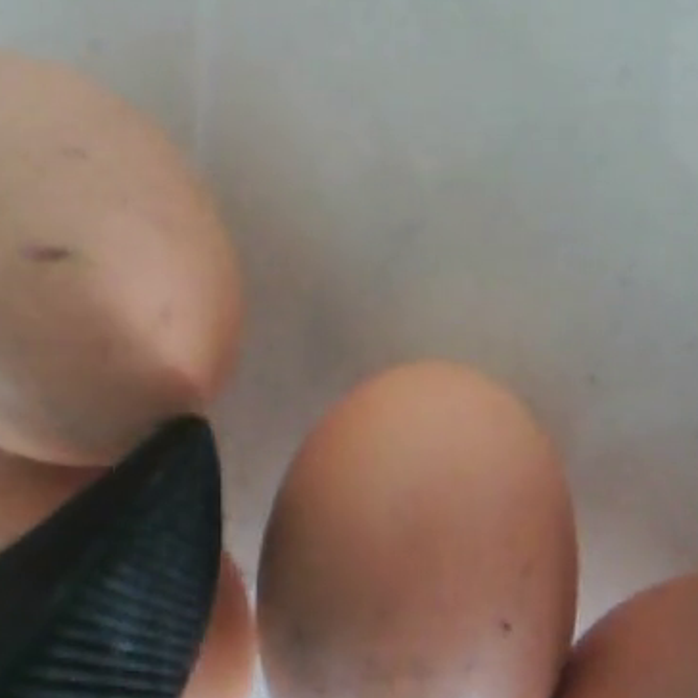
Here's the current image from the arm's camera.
Operator: Work out how far the brown egg at (418,570) is from the camera's viewpoint.
A. 11 cm
B. 7 cm
Robot: A
